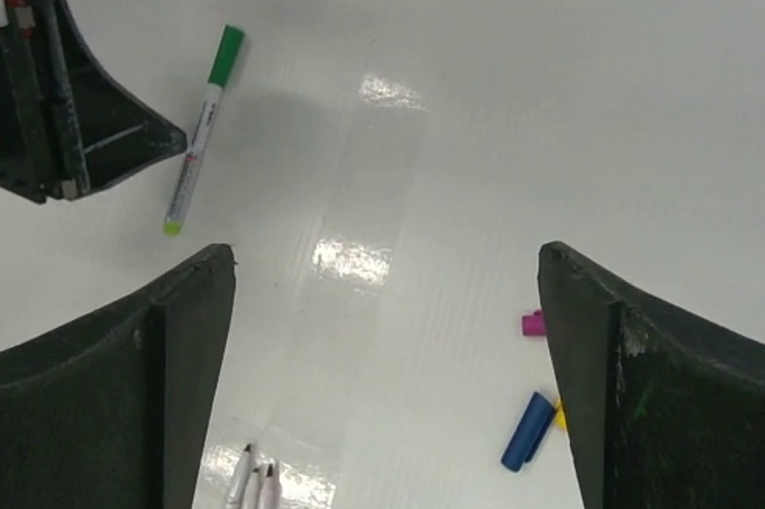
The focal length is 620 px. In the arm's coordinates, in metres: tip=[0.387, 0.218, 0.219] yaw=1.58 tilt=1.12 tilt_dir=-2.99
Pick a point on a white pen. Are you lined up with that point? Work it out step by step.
White pen: at (231, 506)
Where the gripper would land if lowered vertically: (488, 292)
Offset right in the picture ≈ -0.152 m
Offset up in the picture ≈ -0.121 m
Picture right, in the arm's axes = (cos(yaw), sin(yaw)) = (cos(1.58), sin(1.58)) = (-0.009, 1.000)
Picture up, in the arm's axes = (-sin(yaw), cos(yaw)) = (-1.000, -0.009)
Move = offset right × picture right + offset up × picture up = -0.152 × (-0.009, 1.000) + (-0.121) × (-1.000, -0.009) = (0.122, -0.151) m
Goal = tip + move = (0.387, 0.218) + (0.122, -0.151) = (0.509, 0.067) m
Length of the move = √(0.122² + (-0.151)²) = 0.194 m
Lined up (within 0.02 m)? 0.194 ≥ 0.02, so no
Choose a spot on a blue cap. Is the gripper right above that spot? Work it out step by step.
Blue cap: at (540, 412)
Where the gripper would land if lowered vertically: (488, 292)
Offset right in the picture ≈ 0.025 m
Offset up in the picture ≈ -0.061 m
Picture right, in the arm's axes = (cos(yaw), sin(yaw)) = (cos(1.58), sin(1.58)) = (-0.009, 1.000)
Picture up, in the arm's axes = (-sin(yaw), cos(yaw)) = (-1.000, -0.009)
Move = offset right × picture right + offset up × picture up = 0.025 × (-0.009, 1.000) + (-0.061) × (-1.000, -0.009) = (0.061, 0.026) m
Goal = tip + move = (0.387, 0.218) + (0.061, 0.026) = (0.448, 0.244) m
Length of the move = √(0.061² + 0.026²) = 0.066 m
Lined up (within 0.02 m)? 0.066 ≥ 0.02, so no
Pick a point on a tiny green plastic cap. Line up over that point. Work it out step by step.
Tiny green plastic cap: at (231, 41)
Where the gripper would land if lowered vertically: (488, 292)
Offset right in the picture ≈ -0.159 m
Offset up in the picture ≈ 0.163 m
Picture right, in the arm's axes = (cos(yaw), sin(yaw)) = (cos(1.58), sin(1.58)) = (-0.009, 1.000)
Picture up, in the arm's axes = (-sin(yaw), cos(yaw)) = (-1.000, -0.009)
Move = offset right × picture right + offset up × picture up = -0.159 × (-0.009, 1.000) + 0.163 × (-1.000, -0.009) = (-0.162, -0.160) m
Goal = tip + move = (0.387, 0.218) + (-0.162, -0.160) = (0.225, 0.058) m
Length of the move = √((-0.162)² + (-0.160)²) = 0.228 m
Lined up before the move (within 0.02 m)? 0.228 ≥ 0.02, so no
